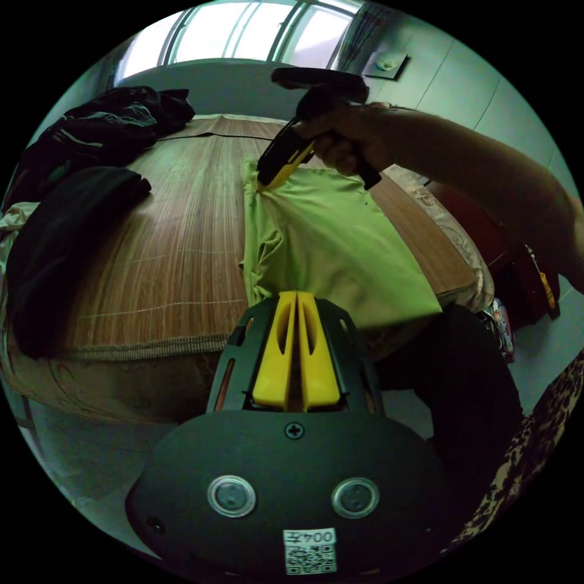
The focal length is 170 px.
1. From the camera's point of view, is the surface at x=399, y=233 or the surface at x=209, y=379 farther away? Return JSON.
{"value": "surface at x=399, y=233"}
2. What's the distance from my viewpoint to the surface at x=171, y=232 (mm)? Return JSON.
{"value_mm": 215}
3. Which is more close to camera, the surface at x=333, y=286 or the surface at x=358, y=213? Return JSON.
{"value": "surface at x=333, y=286"}
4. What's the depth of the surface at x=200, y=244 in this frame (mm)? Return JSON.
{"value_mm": 219}
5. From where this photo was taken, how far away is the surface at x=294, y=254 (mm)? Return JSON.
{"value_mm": 237}
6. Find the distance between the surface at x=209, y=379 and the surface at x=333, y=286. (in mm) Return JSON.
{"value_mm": 189}
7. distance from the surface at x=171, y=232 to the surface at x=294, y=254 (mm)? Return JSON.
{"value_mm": 196}
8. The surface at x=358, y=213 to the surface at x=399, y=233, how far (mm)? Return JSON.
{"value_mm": 159}
